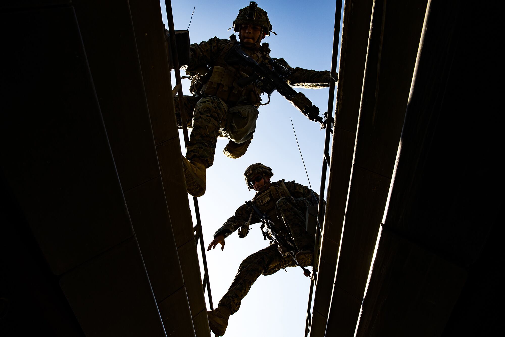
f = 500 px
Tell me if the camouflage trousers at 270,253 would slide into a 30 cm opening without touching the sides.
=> No.
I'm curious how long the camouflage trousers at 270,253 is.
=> 106 cm.
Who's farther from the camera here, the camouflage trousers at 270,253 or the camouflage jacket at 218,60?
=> The camouflage trousers.
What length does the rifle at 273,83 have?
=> 80 cm.
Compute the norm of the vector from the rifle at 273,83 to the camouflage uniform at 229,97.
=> 32 cm.
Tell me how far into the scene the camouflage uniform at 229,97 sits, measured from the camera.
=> 333 cm.
